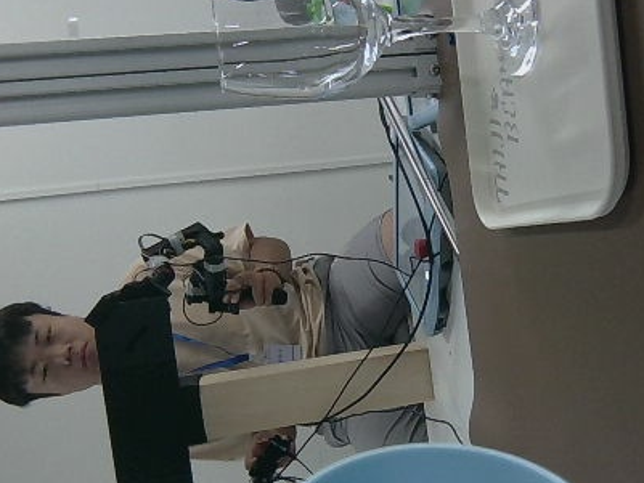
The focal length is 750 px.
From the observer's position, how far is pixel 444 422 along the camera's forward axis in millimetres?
1148

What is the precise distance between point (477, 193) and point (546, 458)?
205mm

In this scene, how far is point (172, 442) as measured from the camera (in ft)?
4.054

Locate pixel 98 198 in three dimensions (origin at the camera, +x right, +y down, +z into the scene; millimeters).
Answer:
(-729, -141, 2527)

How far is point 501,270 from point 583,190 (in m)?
0.163

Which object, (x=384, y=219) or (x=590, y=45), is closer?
(x=590, y=45)

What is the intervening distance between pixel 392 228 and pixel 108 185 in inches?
55.77

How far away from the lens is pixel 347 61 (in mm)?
460

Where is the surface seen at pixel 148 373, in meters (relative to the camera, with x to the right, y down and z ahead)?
(-0.280, 0.214, 1.232)

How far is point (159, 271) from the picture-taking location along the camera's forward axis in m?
1.290

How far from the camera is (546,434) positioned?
52.5cm

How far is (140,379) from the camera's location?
122.9 centimetres

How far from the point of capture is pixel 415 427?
1499 millimetres

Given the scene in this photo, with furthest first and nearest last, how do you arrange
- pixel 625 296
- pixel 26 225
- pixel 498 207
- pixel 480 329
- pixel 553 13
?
pixel 26 225 > pixel 480 329 > pixel 498 207 > pixel 553 13 > pixel 625 296

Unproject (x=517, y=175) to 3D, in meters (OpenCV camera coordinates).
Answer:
(0.137, -0.046, 0.515)

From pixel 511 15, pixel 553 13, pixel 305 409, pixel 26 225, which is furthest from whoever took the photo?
pixel 26 225

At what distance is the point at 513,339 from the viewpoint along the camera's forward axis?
22.43 inches

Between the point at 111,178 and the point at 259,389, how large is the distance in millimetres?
1479

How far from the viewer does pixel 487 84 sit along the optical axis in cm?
55.5

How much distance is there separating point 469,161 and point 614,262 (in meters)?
0.197

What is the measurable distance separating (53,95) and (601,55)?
0.442 m

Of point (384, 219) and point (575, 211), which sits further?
point (384, 219)

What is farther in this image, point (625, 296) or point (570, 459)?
point (570, 459)
